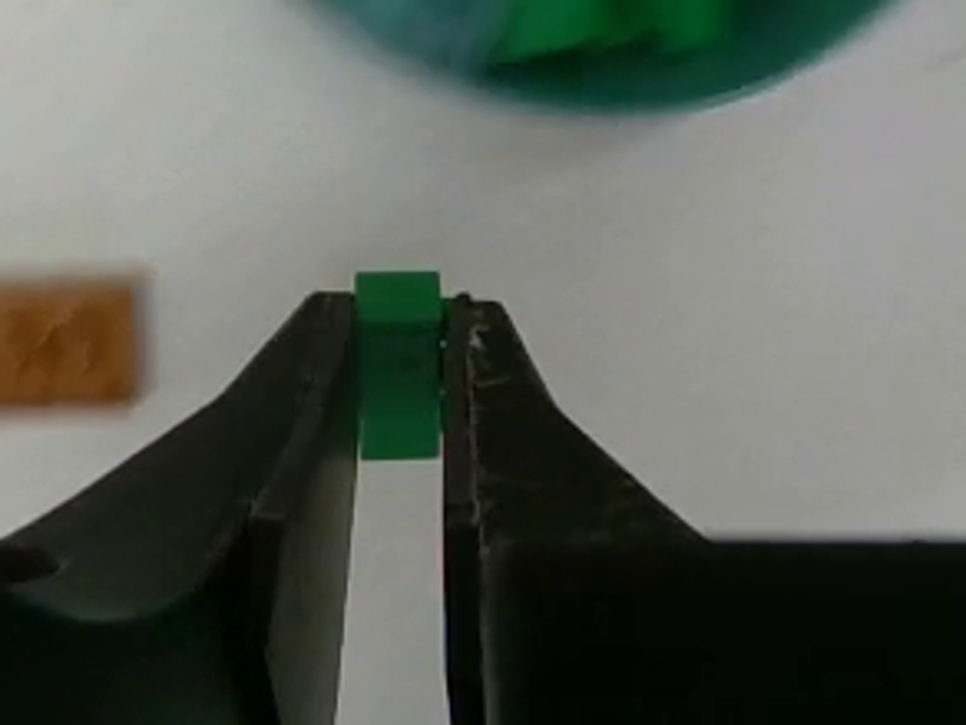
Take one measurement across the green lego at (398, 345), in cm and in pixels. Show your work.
True size ≈ 2.1 cm
Edges: (398, 273), (398, 458)
Size in pixels = 458 - 273 = 185 px
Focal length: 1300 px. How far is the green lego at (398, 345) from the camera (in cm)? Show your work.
Depth = focal length * true size / size in pixels = 1300 * 2.1 / 185 = 14.8 cm
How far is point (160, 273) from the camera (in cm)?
31.0
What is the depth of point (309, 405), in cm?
10.7
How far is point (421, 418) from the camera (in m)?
0.145
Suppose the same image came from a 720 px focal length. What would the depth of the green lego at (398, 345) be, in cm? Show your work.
Depth = focal length * true size / size in pixels = 720 * 2.1 / 185 = 8.2 cm
